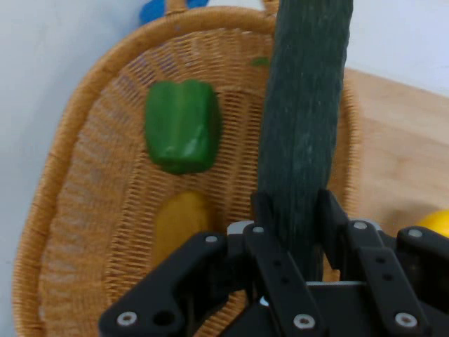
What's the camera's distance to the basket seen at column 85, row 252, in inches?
approx. 14.7 inches
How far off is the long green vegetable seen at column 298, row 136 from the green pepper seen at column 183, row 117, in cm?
approx. 17.8 centimeters
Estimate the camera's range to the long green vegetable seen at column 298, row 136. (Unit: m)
approx. 0.187 meters
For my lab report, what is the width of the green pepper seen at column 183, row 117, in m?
approx. 0.067 meters
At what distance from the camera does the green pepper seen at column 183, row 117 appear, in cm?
approx. 35.0 centimeters
